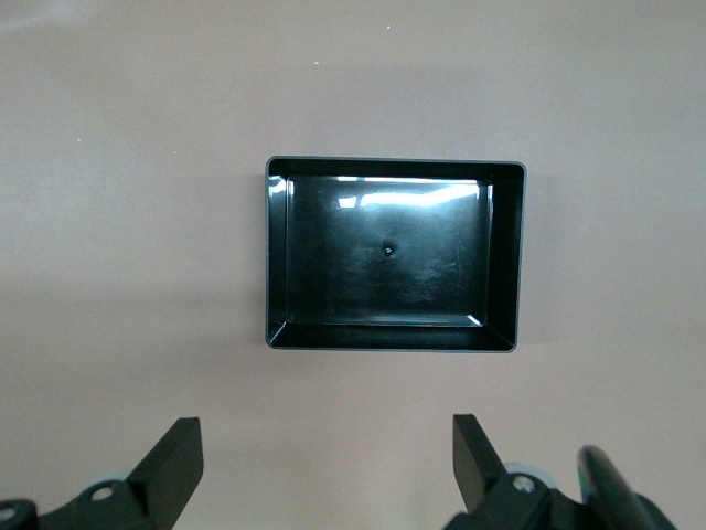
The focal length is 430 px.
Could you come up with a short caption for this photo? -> Empty container on a pale surface
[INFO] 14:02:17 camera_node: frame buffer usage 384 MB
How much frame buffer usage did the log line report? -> 384 MB
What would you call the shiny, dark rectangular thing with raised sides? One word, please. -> Tray
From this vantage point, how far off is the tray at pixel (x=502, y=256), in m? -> roughly 0.594m
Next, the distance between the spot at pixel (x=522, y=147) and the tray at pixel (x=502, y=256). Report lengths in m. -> roughly 0.165m
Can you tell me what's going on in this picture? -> An empty, glossy black rectangular tray sits on a plain beige surface, with two dark gripper fingers reaching in from the bottom edge.
